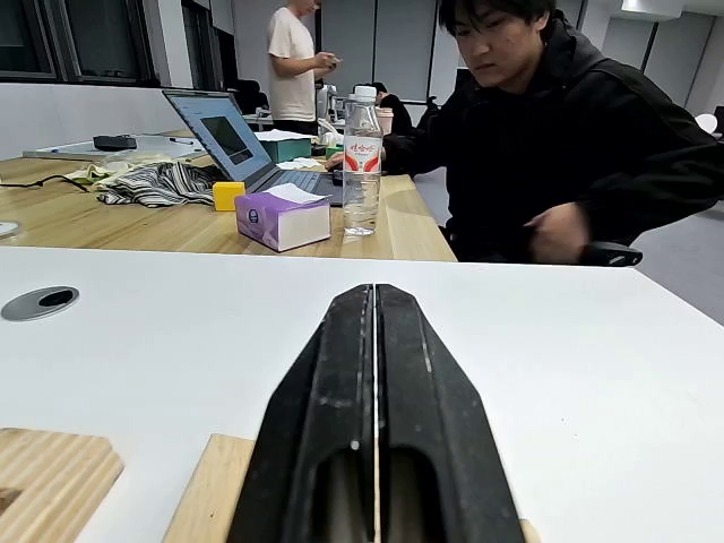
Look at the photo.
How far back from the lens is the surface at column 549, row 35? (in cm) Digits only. 68.2
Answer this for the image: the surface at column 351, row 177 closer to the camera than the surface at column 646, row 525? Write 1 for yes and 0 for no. 0
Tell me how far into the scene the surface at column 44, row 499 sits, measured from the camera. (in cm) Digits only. 15.4
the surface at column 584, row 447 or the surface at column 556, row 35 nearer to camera surface at column 584, row 447
